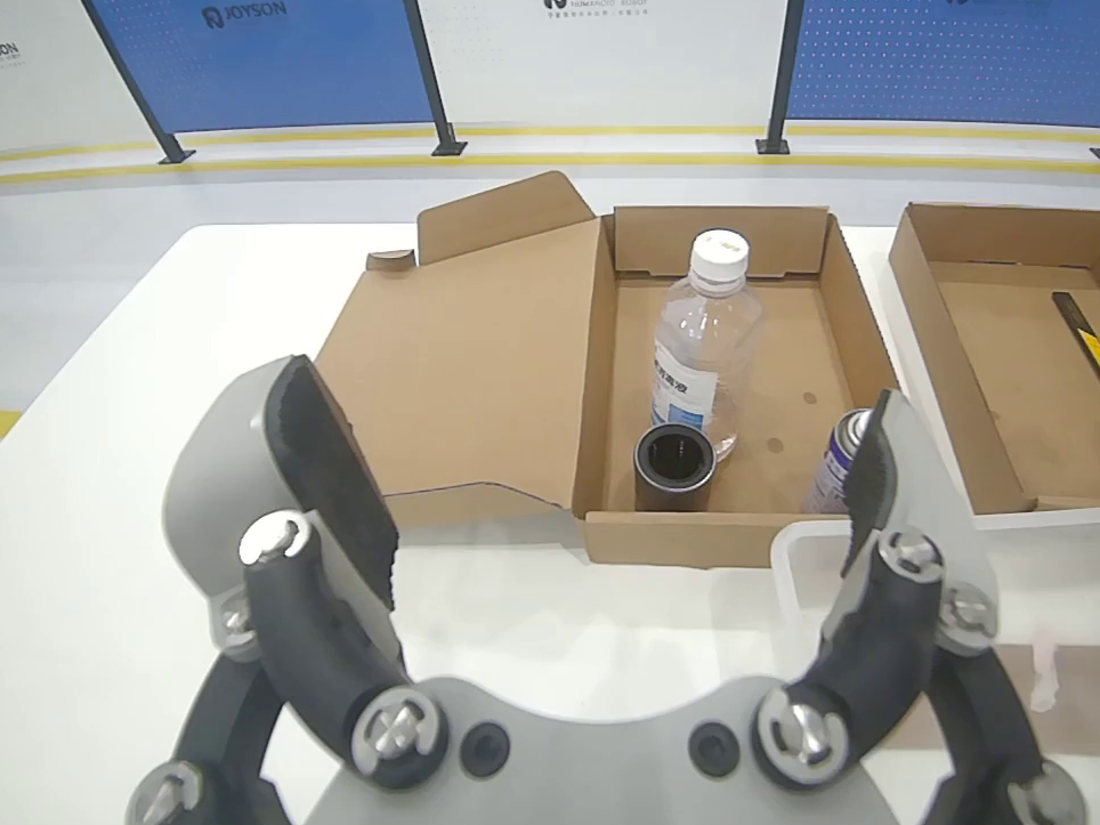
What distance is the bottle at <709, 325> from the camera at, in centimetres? I'd say 31.2 cm.
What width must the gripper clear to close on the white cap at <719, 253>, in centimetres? 3.0 cm, roughly.
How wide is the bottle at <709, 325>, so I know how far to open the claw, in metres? The bottle at <709, 325>: about 0.059 m.
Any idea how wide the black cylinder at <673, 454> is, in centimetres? Probably around 4.8 cm.
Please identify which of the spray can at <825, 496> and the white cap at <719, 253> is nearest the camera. The white cap is the nearer one.
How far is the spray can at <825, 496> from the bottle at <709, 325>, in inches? It comes to 5.3 in.
